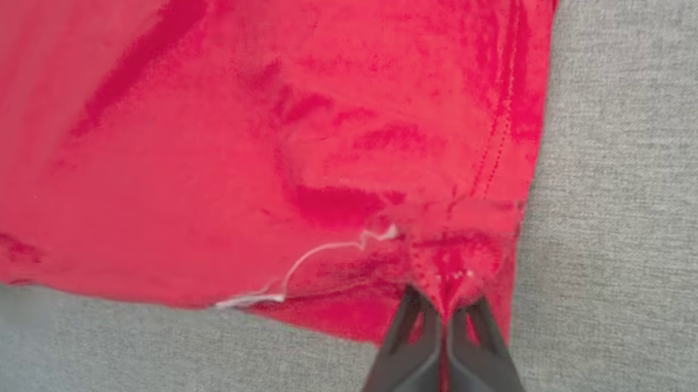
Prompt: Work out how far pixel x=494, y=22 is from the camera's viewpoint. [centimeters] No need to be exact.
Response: 16

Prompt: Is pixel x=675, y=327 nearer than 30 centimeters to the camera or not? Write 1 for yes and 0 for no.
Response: 1

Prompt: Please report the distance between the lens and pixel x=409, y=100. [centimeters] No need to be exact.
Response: 17

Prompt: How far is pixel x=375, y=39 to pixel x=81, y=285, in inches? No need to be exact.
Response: 7

